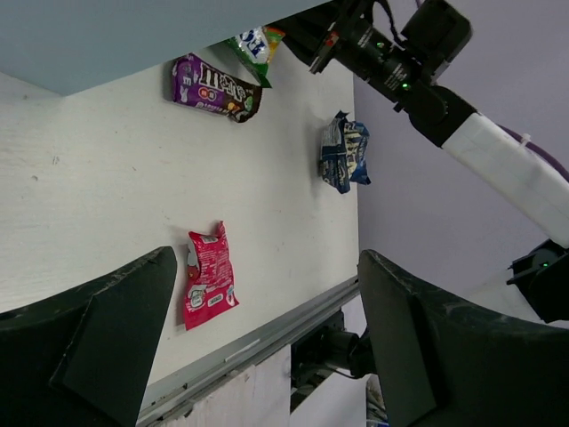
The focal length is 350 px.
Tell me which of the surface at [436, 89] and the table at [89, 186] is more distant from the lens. The surface at [436, 89]
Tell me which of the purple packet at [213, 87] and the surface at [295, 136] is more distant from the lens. The surface at [295, 136]
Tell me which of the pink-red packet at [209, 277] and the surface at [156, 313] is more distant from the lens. The pink-red packet at [209, 277]
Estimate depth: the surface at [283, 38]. 43.3cm
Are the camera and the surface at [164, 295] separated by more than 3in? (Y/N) Y
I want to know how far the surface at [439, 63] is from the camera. 40.1cm
